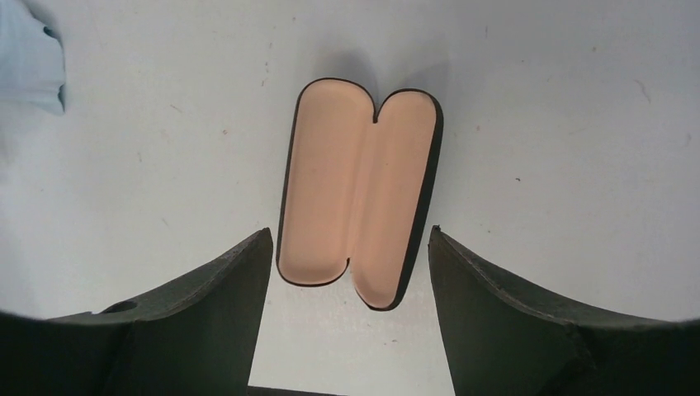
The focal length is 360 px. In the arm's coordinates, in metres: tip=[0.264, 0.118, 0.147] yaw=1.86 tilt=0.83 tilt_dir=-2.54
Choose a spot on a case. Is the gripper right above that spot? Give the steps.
Case: at (359, 190)
Spot straight below the gripper: (401, 203)
Gap right in the picture ≈ -0.036 m
Gap up in the picture ≈ 0.008 m
Picture right, in the arm's axes = (cos(yaw), sin(yaw)) = (cos(1.86), sin(1.86)) = (-0.285, 0.958)
Picture up, in the arm's axes = (-sin(yaw), cos(yaw)) = (-0.958, -0.285)
Move = gap right · picture right + gap up · picture up = -0.036 · (-0.285, 0.958) + 0.008 · (-0.958, -0.285) = (0.003, -0.037) m
Goal = tip + move = (0.264, 0.118) + (0.003, -0.037) = (0.267, 0.081) m
Length of the move = √(0.003² + (-0.037)²) = 0.037 m
Lined up (within 0.02 m)? 0.037 ≥ 0.02, so no
